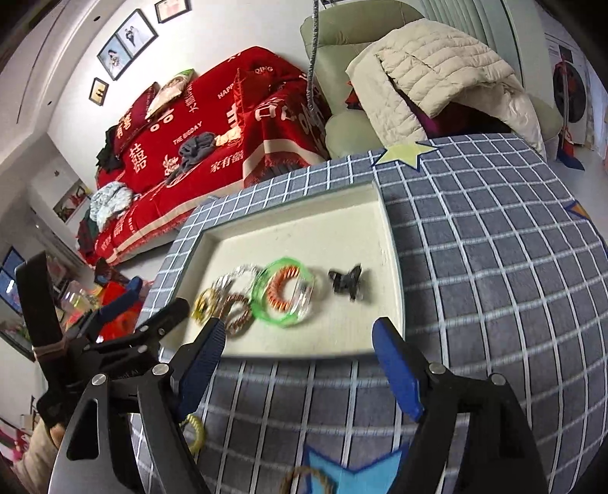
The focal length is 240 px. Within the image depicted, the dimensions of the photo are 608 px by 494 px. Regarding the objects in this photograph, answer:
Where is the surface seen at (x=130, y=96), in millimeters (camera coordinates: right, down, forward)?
(-1595, -1450, 1406)

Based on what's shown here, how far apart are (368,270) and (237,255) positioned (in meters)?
0.198

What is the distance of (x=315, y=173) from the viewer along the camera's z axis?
0.413 meters

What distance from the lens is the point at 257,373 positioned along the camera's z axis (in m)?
0.209

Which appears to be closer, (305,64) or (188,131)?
(305,64)

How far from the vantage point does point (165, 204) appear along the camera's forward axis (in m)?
1.226

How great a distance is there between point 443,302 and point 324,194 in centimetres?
19.8

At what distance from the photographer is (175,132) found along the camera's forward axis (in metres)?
1.448

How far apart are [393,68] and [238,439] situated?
784 millimetres

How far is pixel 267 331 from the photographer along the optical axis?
23.6 cm

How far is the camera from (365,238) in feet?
0.884

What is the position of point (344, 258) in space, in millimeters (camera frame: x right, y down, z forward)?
(46, 13, 262)

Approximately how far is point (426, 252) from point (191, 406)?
9.38 inches

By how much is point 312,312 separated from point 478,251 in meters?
0.187

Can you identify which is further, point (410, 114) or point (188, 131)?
point (188, 131)

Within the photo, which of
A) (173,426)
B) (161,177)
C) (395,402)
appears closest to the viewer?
(173,426)

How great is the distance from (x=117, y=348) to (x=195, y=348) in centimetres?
9.9

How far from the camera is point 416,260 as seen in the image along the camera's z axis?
0.222 m

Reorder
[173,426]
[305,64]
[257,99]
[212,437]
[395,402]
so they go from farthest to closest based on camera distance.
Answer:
[305,64] → [257,99] → [212,437] → [395,402] → [173,426]

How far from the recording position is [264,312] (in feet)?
0.817

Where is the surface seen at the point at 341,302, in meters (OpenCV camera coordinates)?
(0.037, 0.055, 0.226)

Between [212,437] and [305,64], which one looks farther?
[305,64]

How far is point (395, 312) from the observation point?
196 millimetres
